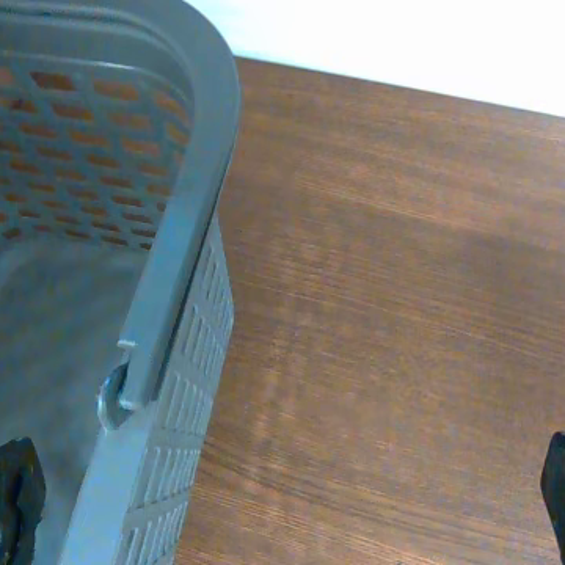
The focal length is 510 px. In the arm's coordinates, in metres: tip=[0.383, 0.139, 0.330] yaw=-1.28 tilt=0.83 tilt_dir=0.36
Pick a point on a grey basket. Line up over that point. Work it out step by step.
Grey basket: pixel (14, 126)
Spot straight below the gripper: (325, 479)
Gap right in the picture ≈ -0.188 m
Gap up in the picture ≈ 0.202 m
Picture right, in the arm's axes = (cos(yaw), sin(yaw)) = (cos(-1.28), sin(-1.28)) = (0.287, -0.958)
Picture up, in the arm's axes = (-sin(yaw), cos(yaw)) = (0.958, 0.287)
Move = gap right × picture right + gap up × picture up = -0.188 × (0.287, -0.958) + 0.202 × (0.958, 0.287) = (0.140, 0.238) m
Target = tip + move = (0.383, 0.139) + (0.140, 0.238) = (0.523, 0.377) m
Length of the move = √(0.140² + 0.238²) = 0.276 m
Lined up before the move (within 0.02 m)? 0.276 ≥ 0.02, so no
